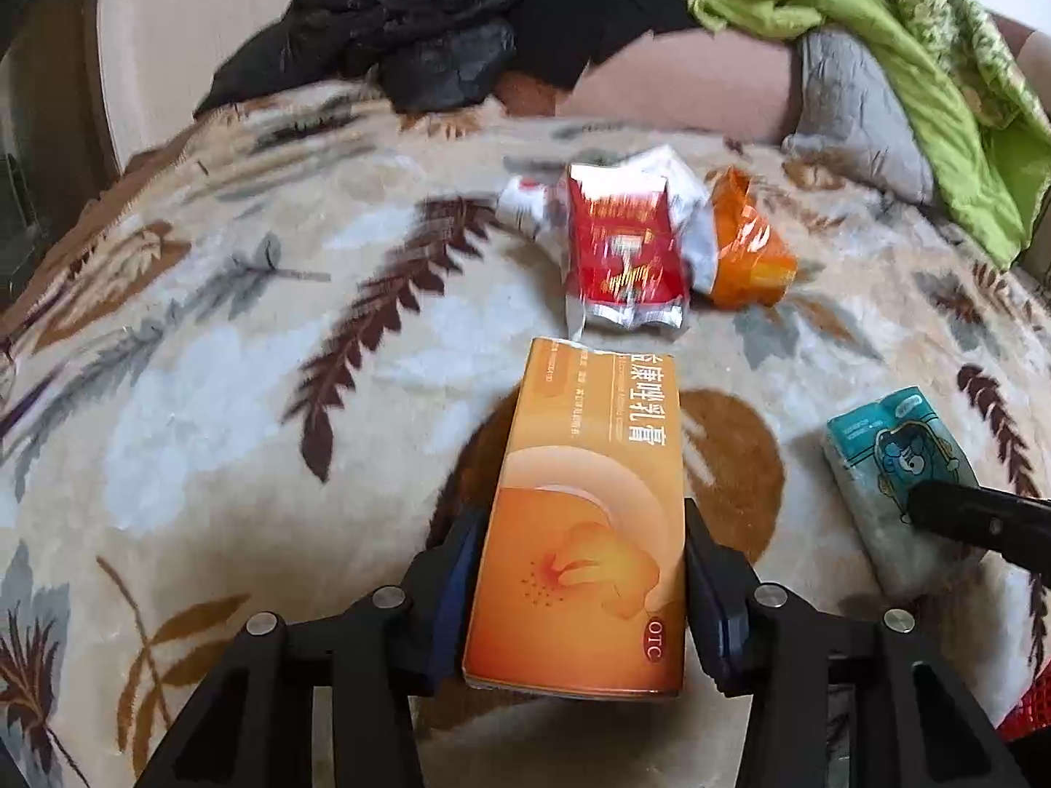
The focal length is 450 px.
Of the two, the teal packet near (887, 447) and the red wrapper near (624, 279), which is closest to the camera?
That would be the teal packet.
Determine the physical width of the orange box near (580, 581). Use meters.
Looks like 0.04 m.
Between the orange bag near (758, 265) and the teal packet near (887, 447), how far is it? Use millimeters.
My estimate is 114 mm.
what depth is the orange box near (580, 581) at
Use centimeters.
The orange box near (580, 581) sits about 9 cm away.
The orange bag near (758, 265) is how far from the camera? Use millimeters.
I'd say 211 mm.
